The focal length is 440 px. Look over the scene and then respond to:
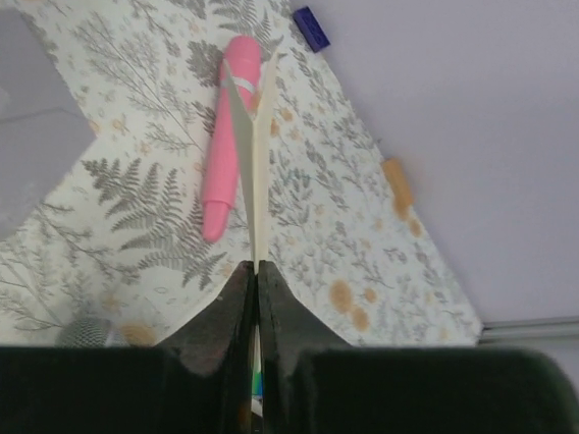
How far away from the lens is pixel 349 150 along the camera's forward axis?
62.4 centimetres

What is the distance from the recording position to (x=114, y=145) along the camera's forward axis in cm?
38.8

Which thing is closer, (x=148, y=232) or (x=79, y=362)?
(x=79, y=362)

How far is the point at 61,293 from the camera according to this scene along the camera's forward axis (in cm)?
32.6

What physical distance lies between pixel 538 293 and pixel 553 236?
104 millimetres

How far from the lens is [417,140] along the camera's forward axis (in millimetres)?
644

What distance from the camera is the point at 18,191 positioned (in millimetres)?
323

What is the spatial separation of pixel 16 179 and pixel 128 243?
3.97 inches

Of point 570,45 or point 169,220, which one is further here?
point 570,45

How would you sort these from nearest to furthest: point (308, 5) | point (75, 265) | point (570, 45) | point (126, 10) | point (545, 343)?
point (75, 265)
point (126, 10)
point (570, 45)
point (308, 5)
point (545, 343)

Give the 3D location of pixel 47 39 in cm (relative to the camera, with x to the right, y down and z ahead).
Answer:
(-21.3, -15.6, 37.0)

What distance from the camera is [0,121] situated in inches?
12.89

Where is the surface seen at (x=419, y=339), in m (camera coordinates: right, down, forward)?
(0.177, 0.169, 0.618)

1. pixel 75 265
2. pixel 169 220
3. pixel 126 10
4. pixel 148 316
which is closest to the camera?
pixel 75 265

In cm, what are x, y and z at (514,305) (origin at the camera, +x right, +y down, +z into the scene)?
(34.5, 13.6, 70.2)

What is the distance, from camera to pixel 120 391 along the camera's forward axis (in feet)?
0.101

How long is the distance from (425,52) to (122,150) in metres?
0.402

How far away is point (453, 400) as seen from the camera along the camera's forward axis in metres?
0.032

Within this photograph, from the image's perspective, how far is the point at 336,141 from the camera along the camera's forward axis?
2.002 feet

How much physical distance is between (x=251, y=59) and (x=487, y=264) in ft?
1.541

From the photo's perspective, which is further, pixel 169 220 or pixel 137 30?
pixel 137 30

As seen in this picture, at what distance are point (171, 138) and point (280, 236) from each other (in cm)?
16.0

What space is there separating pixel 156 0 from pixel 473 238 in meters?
0.540
